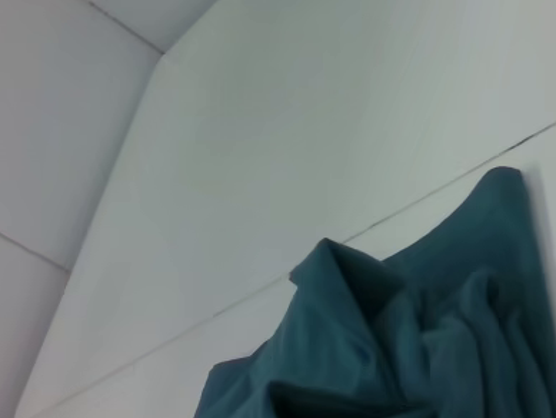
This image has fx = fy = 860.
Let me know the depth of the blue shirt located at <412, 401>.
33.2 centimeters.
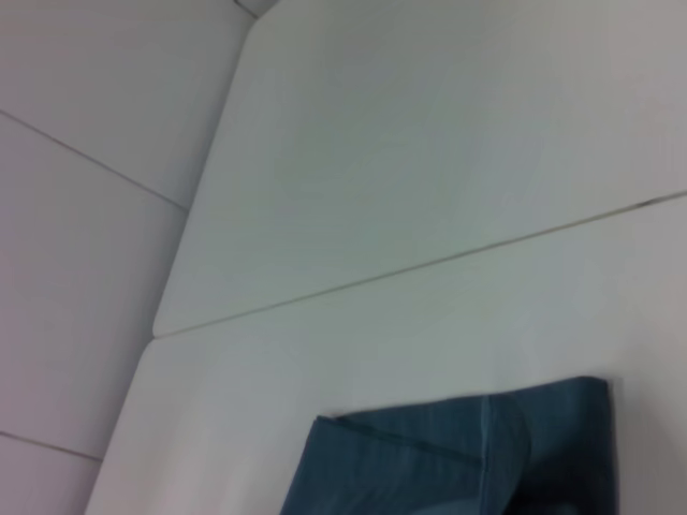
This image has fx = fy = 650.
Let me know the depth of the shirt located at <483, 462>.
39.6 centimeters.
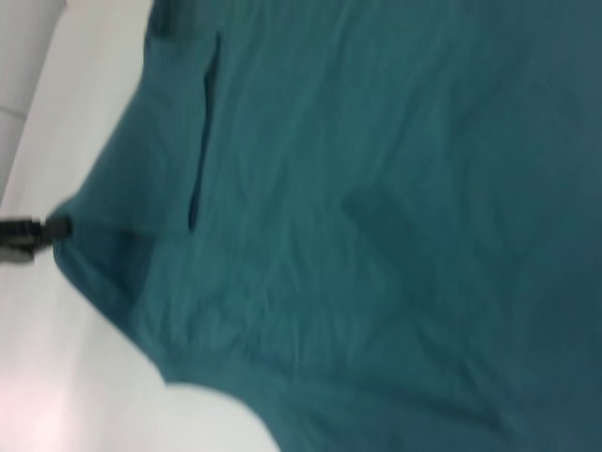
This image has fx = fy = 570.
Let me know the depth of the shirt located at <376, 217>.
34.3 centimeters.
